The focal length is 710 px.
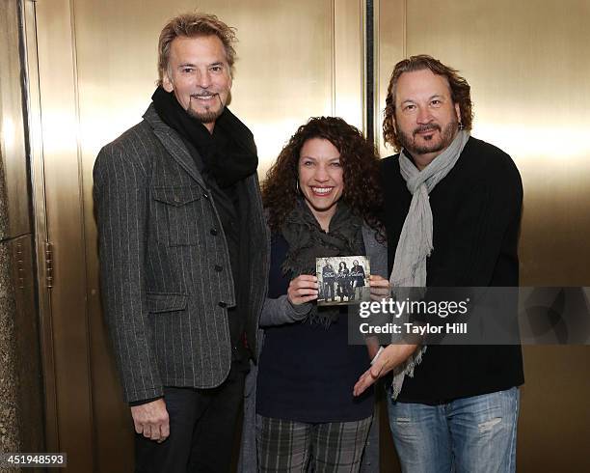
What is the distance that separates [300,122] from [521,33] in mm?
1049

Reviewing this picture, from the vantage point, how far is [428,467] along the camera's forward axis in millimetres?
2373

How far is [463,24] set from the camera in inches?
122

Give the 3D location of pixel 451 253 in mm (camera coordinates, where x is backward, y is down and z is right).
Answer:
(-2182, 52, 485)

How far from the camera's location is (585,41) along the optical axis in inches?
123

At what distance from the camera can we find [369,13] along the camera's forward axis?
10.1 ft

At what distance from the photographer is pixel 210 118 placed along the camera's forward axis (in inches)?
89.2

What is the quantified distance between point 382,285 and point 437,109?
62cm

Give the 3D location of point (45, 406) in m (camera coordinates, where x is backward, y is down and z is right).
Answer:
(-3.10, 0.75, -1.10)

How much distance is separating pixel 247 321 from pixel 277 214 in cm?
40

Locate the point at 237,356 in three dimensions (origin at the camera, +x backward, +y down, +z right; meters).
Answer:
(-2.29, 0.39, -0.19)

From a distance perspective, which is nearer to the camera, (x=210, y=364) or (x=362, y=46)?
(x=210, y=364)

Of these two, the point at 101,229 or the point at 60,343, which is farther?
the point at 60,343

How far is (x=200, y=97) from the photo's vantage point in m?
2.25

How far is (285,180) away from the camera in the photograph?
8.26ft

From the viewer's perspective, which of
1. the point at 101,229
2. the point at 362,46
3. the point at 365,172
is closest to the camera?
the point at 101,229

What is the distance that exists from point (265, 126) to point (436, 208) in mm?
1092

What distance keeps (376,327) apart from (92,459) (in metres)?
1.53

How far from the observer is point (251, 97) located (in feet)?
10.2

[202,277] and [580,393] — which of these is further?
[580,393]

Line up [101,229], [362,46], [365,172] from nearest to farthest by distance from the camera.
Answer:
[101,229] → [365,172] → [362,46]

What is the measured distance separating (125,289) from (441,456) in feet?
3.92

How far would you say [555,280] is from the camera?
10.6ft
